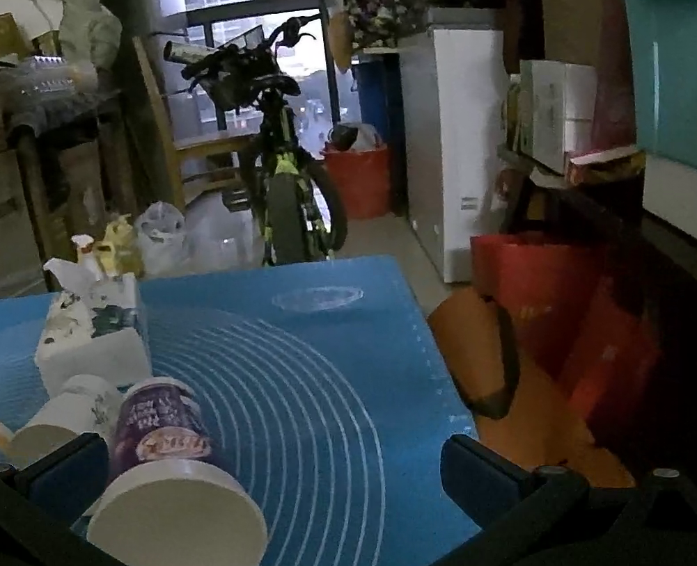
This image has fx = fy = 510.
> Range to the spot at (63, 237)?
55.7 in
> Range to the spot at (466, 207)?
59.2 in
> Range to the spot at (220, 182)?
110.1 in
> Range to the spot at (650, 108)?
23.5 in
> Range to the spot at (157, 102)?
75.9 in
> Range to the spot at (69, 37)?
63.6 in
